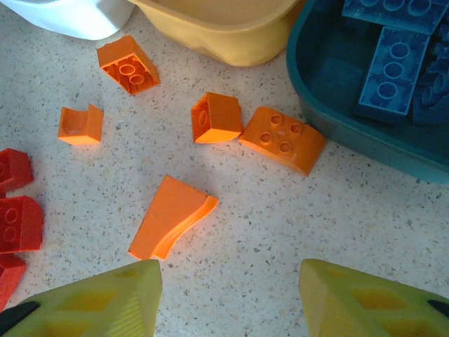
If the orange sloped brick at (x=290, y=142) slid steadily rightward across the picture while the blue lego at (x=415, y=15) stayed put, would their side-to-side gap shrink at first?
Yes.
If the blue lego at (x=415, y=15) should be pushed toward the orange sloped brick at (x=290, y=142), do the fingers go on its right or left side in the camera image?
Right.
